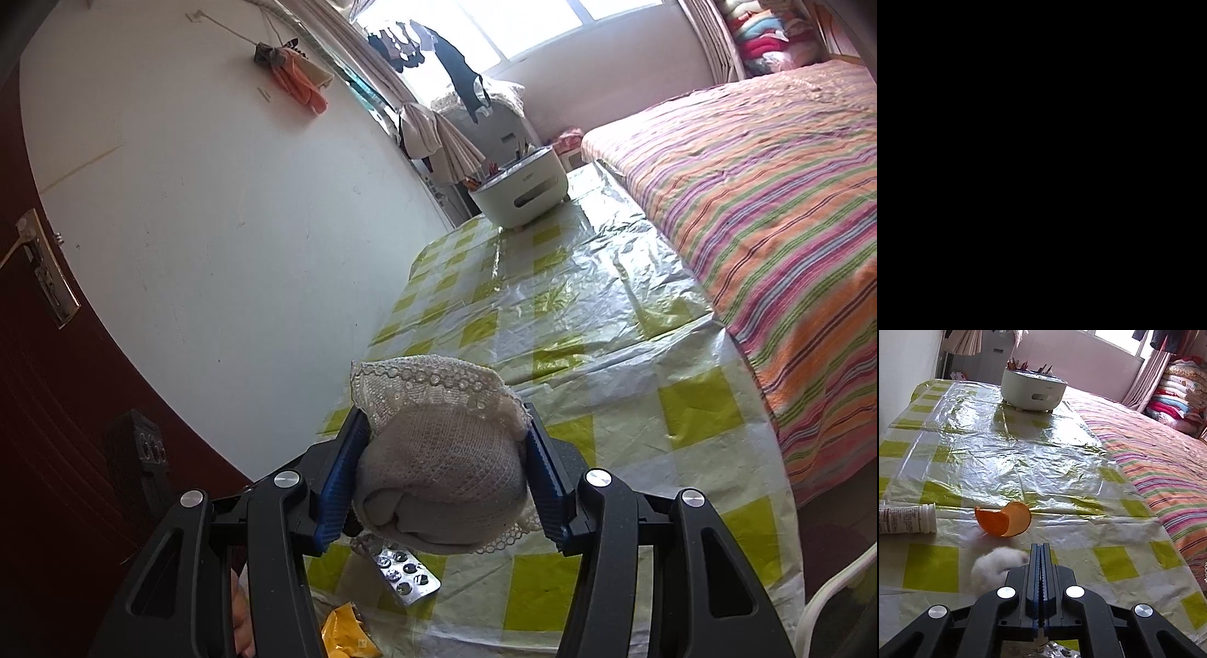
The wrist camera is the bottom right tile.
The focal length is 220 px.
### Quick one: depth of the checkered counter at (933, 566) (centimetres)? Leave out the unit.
18.9

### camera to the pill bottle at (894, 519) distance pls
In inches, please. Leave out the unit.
7.2

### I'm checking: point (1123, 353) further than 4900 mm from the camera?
no

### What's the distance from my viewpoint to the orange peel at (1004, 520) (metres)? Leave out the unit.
0.238

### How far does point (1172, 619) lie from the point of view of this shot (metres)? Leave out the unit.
0.208

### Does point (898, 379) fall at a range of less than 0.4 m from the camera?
no

